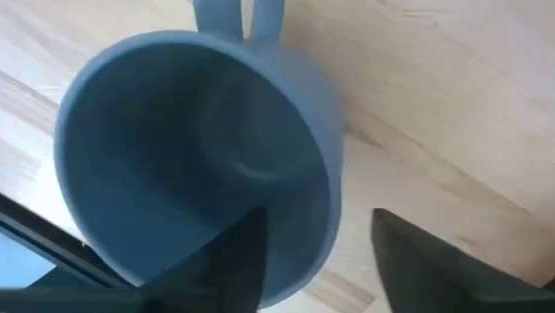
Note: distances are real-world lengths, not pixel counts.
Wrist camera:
The estimated distance from the point at [543, 224] to the point at [465, 203] is 4 cm.
The point at [420, 50] lies at roughly 15 cm from the camera.
The point at [465, 203] is at a depth of 17 cm.
By my estimate, the point at [461, 174] is 17 cm from the camera.
The point at [543, 224] lies at roughly 16 cm from the camera.
The vector from the point at [420, 50] to the point at [276, 124] has a length of 8 cm.
The distance between the lens and the point at [502, 232] is 17 cm.
